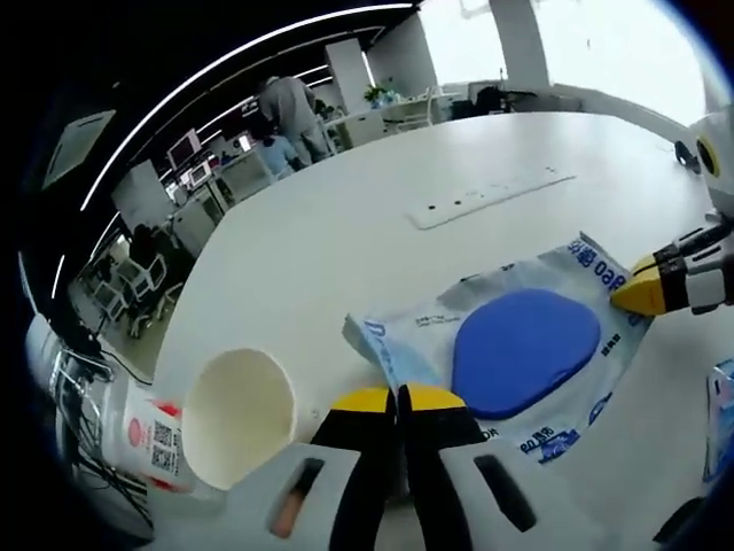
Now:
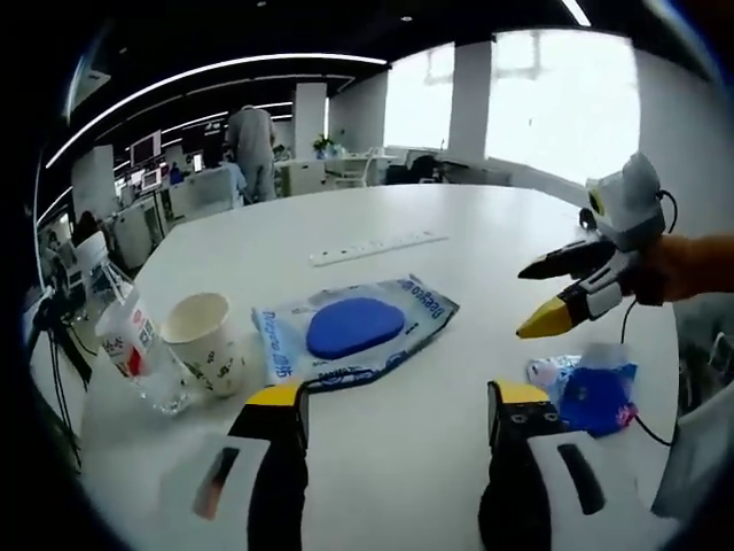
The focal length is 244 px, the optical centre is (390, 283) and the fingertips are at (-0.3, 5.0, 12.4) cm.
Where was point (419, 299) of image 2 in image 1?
[608, 285]
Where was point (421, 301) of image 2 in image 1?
[611, 290]
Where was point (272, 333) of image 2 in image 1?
[390, 367]
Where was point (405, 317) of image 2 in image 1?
[599, 324]
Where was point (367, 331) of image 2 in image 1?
[551, 358]
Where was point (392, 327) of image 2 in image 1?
[587, 347]
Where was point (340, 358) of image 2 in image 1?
[515, 417]
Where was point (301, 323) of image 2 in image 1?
[434, 344]
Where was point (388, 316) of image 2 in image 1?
[576, 324]
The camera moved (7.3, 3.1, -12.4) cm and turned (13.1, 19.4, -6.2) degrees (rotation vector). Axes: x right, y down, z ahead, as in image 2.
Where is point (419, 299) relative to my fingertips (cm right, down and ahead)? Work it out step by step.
In image 1: (608, 285)
Lens distortion: too large to triangulate
Estimated depth ≈ 29.9 cm
Right of the camera = (x − centre x) × depth ÷ focal length = (419 − 390) × 29.9 ÷ 244 = 3.6 cm
Down from the camera = (y − centre y) × depth ÷ focal length = (299 − 283) × 29.9 ÷ 244 = 2.0 cm
Offset = (right, down, depth) − fingertips = (3.6, 2.0, 29.9) − (-0.3, 5.0, 12.4) = (3.9, -3.0, 17.5) cm
Would closing now pinch that exact spot? no
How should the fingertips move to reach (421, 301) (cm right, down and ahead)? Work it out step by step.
In image 1: (611, 290)
Lens distortion: too large to triangulate
Estimated depth ≈ 29.6 cm
Right of the camera = (x − centre x) × depth ÷ focal length = (421 − 390) × 29.6 ÷ 244 = 3.8 cm
Down from the camera = (y − centre y) × depth ÷ focal length = (301 − 283) × 29.6 ÷ 244 = 2.2 cm
Offset = (right, down, depth) − fingertips = (3.8, 2.2, 29.6) − (-0.3, 5.0, 12.4) = (4.1, -2.8, 17.2) cm
Would closing now pinch that exact spot? no
